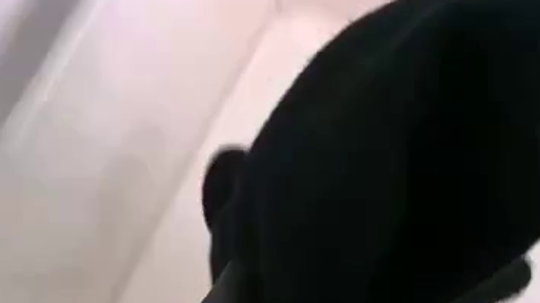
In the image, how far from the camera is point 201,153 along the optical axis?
323 millimetres

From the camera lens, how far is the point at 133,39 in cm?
20.9

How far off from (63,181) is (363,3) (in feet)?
0.677

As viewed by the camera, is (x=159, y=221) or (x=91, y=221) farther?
(x=159, y=221)

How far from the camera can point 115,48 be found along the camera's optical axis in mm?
200

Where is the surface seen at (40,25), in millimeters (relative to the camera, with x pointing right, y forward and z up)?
(-75, 157, 41)

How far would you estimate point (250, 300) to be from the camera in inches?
3.01

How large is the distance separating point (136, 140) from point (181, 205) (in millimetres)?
81

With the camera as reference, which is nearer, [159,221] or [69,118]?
[69,118]

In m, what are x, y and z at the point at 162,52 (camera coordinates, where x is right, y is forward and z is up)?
(-0.051, 0.235, 0.047)

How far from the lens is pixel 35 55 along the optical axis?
16.1cm

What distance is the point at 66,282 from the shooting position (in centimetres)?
23.5

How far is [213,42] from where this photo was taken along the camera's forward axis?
28.0 centimetres

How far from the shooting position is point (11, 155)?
16.7 centimetres

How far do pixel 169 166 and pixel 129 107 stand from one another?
2.78 inches

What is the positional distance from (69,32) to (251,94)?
172 mm
